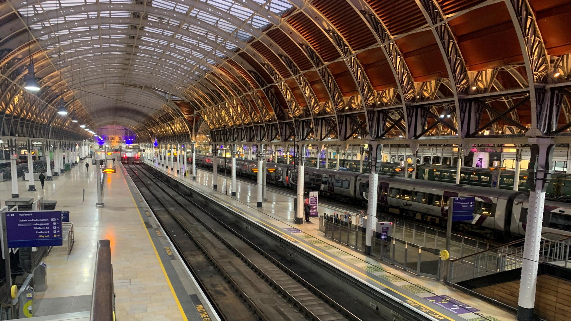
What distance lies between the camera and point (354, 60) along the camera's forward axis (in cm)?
1533

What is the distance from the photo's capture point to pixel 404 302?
10391 millimetres

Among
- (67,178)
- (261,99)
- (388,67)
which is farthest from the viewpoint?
(67,178)

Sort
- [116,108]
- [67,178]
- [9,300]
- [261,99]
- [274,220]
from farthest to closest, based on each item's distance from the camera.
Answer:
[116,108]
[67,178]
[261,99]
[274,220]
[9,300]

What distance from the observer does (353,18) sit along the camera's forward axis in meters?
13.9

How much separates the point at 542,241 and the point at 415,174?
16369 millimetres

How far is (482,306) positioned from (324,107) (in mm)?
12463

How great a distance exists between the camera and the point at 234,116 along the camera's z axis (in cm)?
3294

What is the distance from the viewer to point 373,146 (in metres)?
16.1

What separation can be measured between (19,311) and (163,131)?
66.6 meters

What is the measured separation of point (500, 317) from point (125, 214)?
2163 centimetres

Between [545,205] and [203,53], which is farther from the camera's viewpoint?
[203,53]

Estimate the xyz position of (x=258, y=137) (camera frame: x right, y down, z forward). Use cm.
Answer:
(-218, -186, 2850)

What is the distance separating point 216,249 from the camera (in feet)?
62.0

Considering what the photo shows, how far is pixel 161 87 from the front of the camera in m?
39.6

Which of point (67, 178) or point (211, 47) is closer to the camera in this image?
point (211, 47)

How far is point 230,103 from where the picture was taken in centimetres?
3097

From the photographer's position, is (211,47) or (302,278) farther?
(211,47)

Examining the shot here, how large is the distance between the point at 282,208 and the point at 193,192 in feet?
47.8

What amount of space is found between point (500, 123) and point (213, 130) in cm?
2784

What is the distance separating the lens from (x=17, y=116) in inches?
1208

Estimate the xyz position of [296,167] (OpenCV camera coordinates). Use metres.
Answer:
(1.04, 0.70, 33.50)

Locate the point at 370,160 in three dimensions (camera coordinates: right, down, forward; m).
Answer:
(3.94, -0.02, 16.11)
